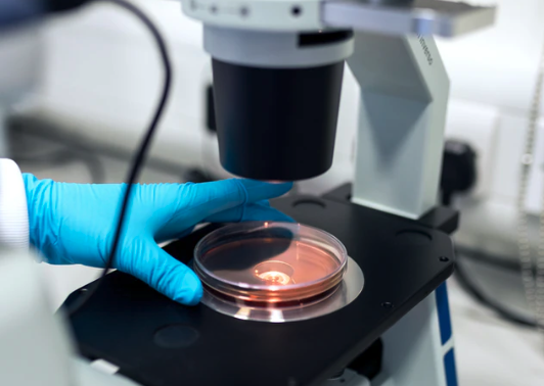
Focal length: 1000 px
How wide does the hand have to open to take the black lens housing?
[1] 0.07 meters [2] 0.04 meters
Answer: 1
Please estimate the real-world length of the petri dish, taking its longest visible dimension.
[1] 0.09 meters [2] 0.05 meters
Answer: 1
distance from the petri dish at x=271, y=264 to the petri dish rim at x=269, y=287?
[1] 0.02 meters [2] 0.01 meters [3] 0.05 meters [4] 0.03 meters
Answer: 3
Determine the length of the petri dish rim.
[1] 0.06 meters [2] 0.09 meters
Answer: 2
